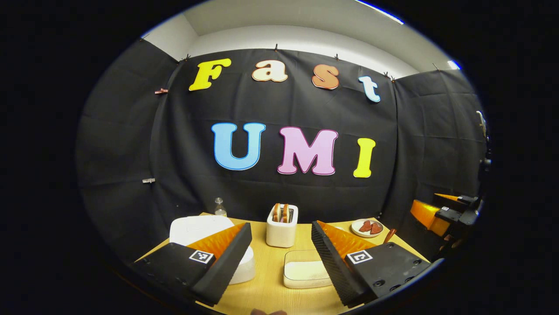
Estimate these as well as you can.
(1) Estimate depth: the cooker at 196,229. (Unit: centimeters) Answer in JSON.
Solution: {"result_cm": 37.7}
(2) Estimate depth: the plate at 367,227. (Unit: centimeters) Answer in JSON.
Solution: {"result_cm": 59.3}
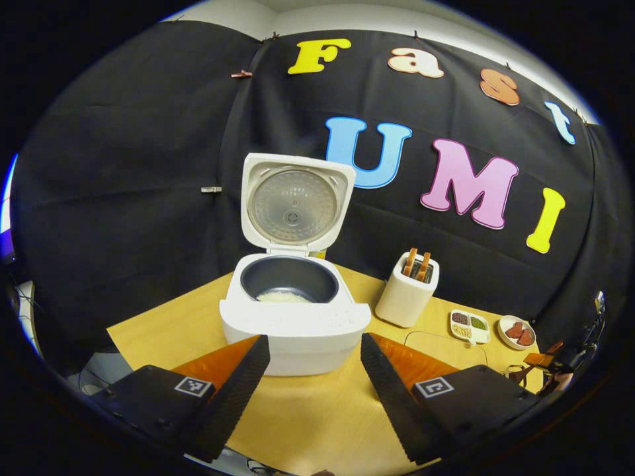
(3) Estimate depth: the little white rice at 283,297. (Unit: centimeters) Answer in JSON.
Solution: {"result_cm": 50.9}
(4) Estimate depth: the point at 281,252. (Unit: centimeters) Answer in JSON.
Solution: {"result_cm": 51.4}
